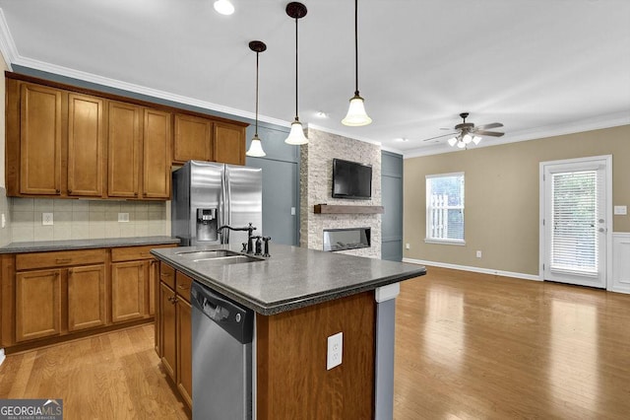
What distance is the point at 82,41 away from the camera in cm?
269

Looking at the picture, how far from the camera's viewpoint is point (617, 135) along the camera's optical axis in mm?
4734

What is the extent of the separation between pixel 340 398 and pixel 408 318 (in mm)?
2438

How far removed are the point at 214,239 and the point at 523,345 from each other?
3.27m

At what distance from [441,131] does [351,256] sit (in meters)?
4.57

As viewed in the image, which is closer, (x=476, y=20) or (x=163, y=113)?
(x=476, y=20)

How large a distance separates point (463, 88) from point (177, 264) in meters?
3.70

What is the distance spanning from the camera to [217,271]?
4.89ft

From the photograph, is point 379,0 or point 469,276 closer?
point 379,0

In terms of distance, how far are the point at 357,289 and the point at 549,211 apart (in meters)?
5.64

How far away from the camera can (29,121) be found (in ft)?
9.22

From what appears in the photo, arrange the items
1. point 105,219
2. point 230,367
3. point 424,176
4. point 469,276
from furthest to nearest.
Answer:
1. point 424,176
2. point 469,276
3. point 105,219
4. point 230,367

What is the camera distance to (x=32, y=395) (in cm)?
204

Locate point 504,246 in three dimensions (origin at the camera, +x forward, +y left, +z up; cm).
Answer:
(586, -362, -71)

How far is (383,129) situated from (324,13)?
3440 millimetres

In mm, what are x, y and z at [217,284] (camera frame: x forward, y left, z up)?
(1275, 408, -310)

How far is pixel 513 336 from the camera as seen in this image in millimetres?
3008

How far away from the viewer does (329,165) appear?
18.0 ft

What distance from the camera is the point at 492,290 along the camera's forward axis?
4809mm

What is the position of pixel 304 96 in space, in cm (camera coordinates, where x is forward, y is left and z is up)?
(398, 13, 148)

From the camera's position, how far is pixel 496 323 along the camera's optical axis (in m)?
3.36

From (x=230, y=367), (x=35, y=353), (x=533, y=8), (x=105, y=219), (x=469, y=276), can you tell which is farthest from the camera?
(x=469, y=276)

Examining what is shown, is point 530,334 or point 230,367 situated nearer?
point 230,367
